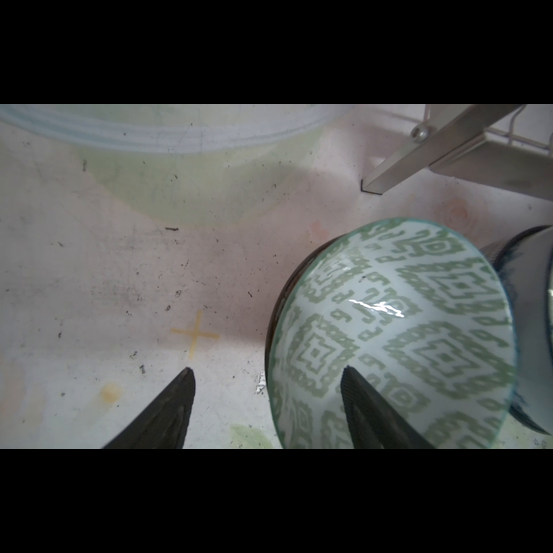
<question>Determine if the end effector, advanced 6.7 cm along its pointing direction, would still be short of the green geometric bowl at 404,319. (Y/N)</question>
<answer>N</answer>
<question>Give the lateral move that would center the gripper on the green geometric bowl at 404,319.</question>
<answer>9 cm right</answer>
